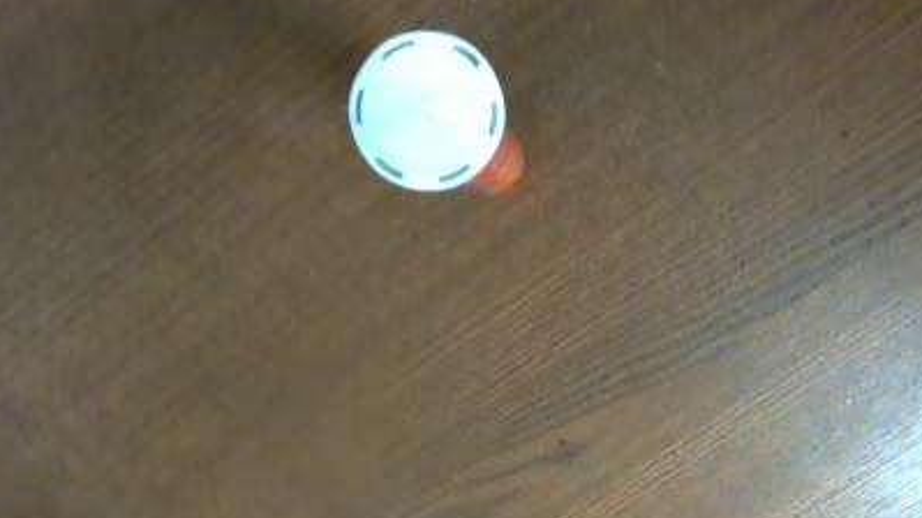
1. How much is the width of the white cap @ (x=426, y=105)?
34 mm.
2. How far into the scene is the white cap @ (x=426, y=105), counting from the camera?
165 mm.
